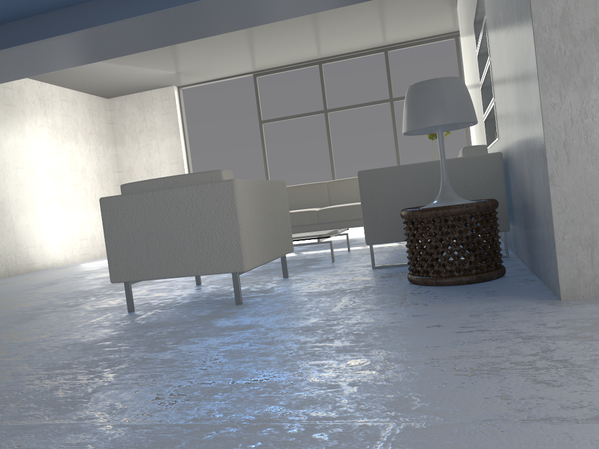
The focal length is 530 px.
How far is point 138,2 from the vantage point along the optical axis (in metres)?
0.71

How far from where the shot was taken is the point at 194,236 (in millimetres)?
2515

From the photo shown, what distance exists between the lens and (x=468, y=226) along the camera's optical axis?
2298mm

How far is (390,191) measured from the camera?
119 inches

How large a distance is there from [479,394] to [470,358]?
0.78 feet

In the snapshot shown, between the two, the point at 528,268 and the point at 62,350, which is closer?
the point at 62,350

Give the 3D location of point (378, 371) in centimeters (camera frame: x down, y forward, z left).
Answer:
(37, 132, -20)

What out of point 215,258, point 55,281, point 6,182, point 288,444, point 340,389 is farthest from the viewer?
point 6,182

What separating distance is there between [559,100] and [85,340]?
1981 millimetres

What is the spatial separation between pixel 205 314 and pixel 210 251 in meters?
0.31

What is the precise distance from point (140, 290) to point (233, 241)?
51.5 inches

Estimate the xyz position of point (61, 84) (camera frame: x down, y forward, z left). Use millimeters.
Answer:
(-1954, 7338, 3322)

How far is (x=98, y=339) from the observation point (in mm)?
2096

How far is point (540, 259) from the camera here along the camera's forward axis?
7.08ft

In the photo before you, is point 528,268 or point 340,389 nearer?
point 340,389

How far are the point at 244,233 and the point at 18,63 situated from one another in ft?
5.51

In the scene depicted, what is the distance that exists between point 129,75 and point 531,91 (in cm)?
645

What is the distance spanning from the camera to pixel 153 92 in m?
8.26

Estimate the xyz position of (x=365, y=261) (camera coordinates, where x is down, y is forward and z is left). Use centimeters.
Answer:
(25, 356, -45)

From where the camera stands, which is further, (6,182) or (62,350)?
(6,182)

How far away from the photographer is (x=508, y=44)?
237 centimetres

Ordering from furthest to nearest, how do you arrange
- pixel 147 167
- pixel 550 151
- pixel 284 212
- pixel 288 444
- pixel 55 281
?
pixel 147 167, pixel 55 281, pixel 284 212, pixel 550 151, pixel 288 444

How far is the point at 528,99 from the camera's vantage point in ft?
6.59
